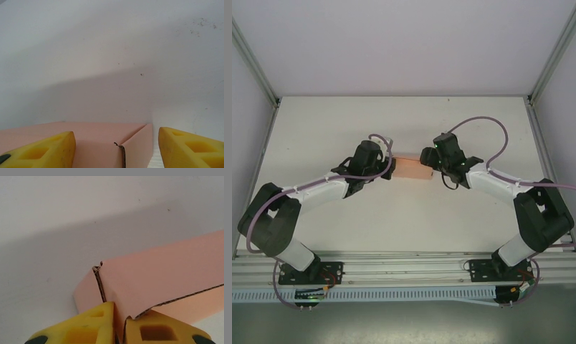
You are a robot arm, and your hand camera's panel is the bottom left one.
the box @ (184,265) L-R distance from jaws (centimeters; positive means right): +3.4
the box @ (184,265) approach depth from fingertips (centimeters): 2.2
